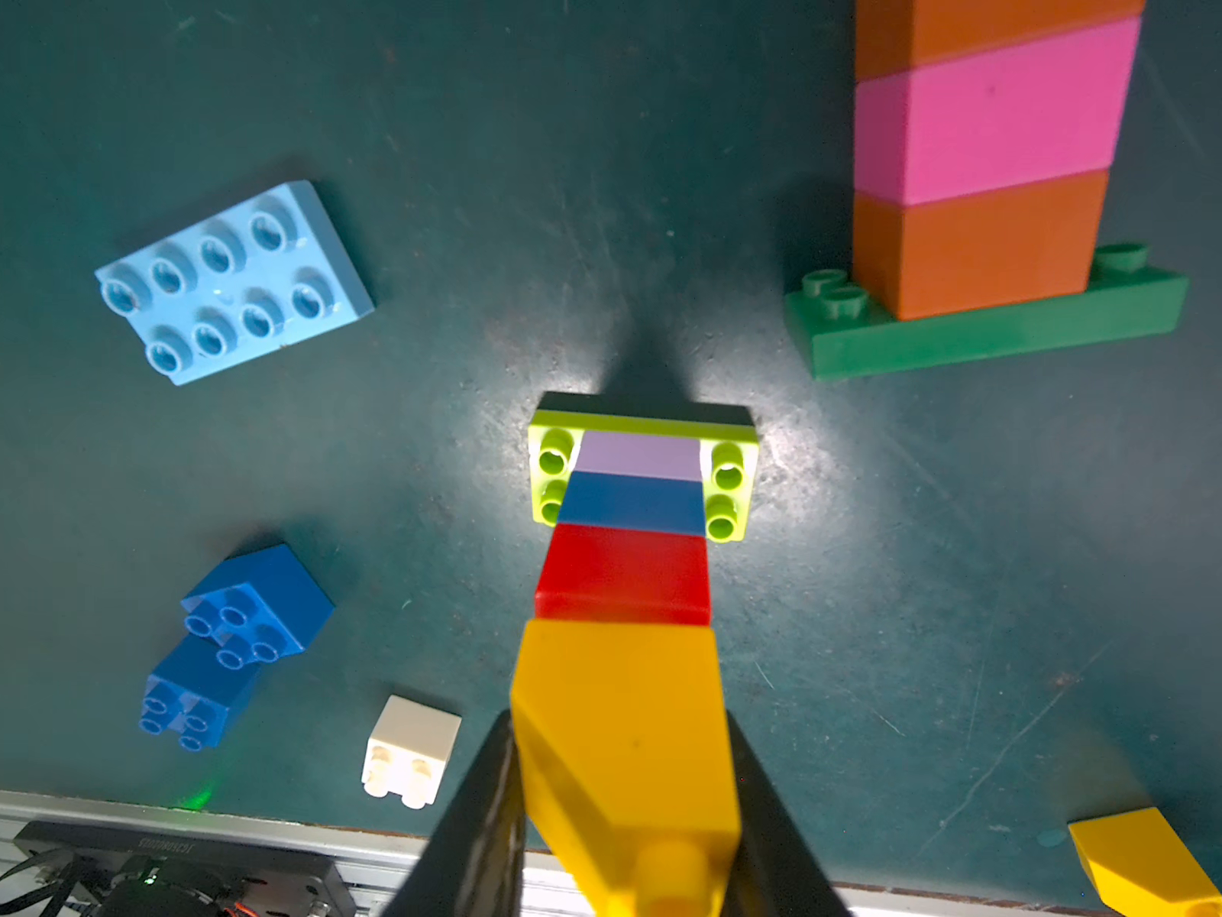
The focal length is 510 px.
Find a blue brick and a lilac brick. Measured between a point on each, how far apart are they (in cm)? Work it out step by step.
Blue brick: at (635, 506), depth ≈ 10.9 cm
Lilac brick: at (639, 455), depth ≈ 12.5 cm
Gap across the image ≈ 1.0 cm
Depth gap = 12.5 − 10.9 = 1.6 cm
Distance = √(gap across the image² + depth gap²) = √(1.0² + 1.6²) = 1.9 cm
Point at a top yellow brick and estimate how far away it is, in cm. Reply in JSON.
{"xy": [625, 714], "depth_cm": 7.5}
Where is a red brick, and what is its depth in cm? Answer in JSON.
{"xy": [625, 571], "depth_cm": 9.4}
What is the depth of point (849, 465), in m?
0.149
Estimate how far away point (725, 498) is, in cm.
14.4
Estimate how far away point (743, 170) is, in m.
0.117
